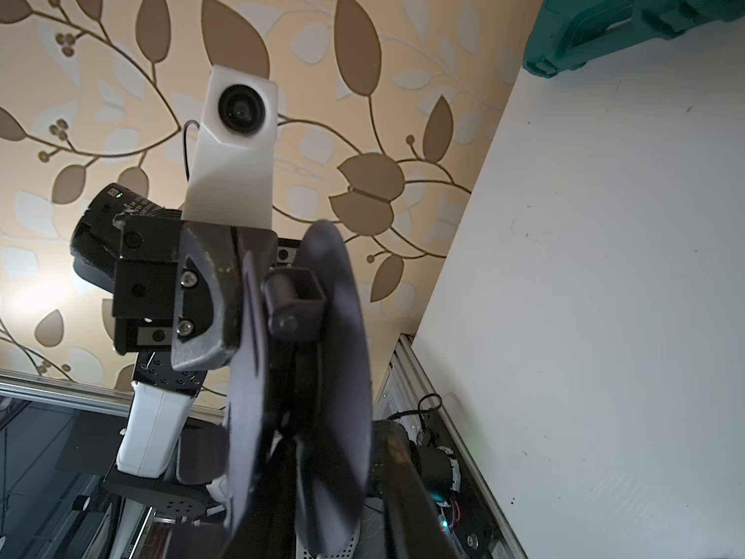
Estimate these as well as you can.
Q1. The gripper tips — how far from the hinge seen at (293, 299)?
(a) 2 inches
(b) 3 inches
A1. a

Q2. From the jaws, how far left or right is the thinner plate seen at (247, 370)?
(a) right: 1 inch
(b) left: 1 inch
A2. b

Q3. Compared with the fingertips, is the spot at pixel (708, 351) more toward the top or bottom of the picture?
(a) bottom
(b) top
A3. b

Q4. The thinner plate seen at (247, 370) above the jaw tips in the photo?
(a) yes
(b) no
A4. a

